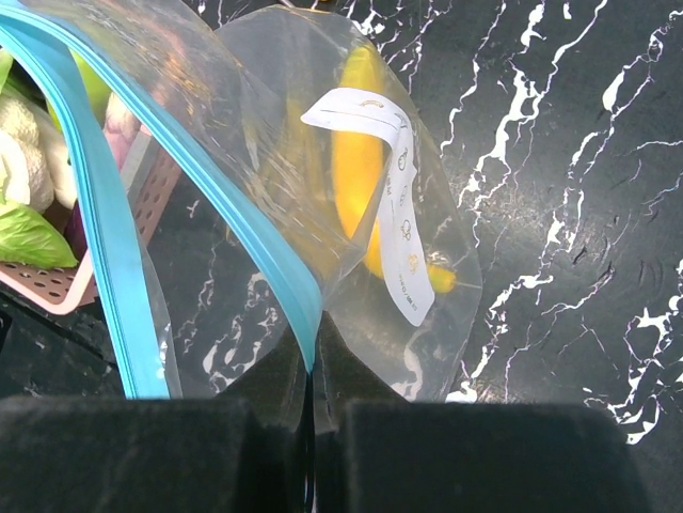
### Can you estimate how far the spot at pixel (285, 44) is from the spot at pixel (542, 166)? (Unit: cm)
21.1 cm

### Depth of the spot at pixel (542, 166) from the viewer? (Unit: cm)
33.5 cm

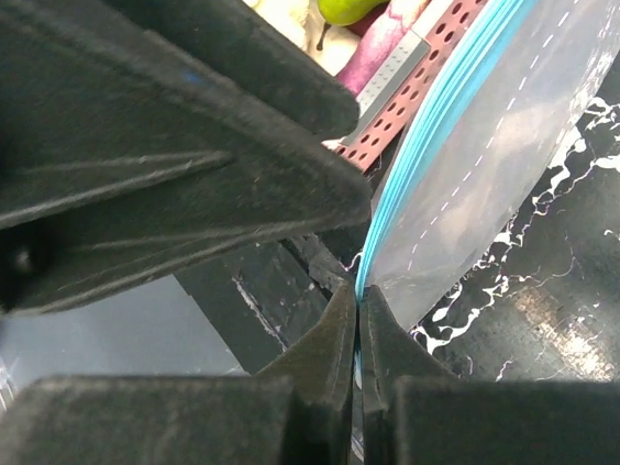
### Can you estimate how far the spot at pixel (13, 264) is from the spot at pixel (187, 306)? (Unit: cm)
42.3 cm

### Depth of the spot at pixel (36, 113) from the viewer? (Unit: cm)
8.9 cm

